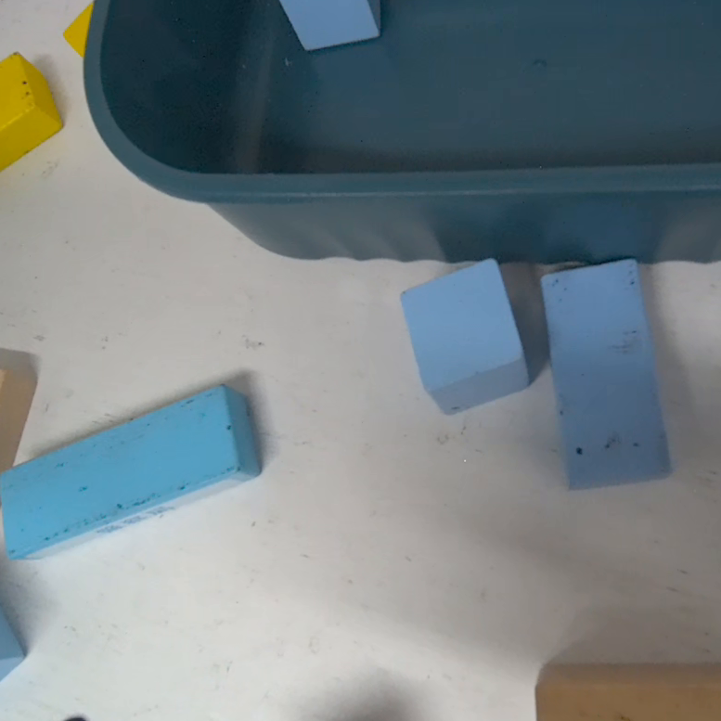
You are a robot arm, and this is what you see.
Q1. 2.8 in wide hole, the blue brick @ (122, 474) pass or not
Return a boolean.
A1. true

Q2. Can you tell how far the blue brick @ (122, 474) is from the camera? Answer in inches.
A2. 8.0 in

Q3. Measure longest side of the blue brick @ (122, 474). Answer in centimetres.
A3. 8.9 cm

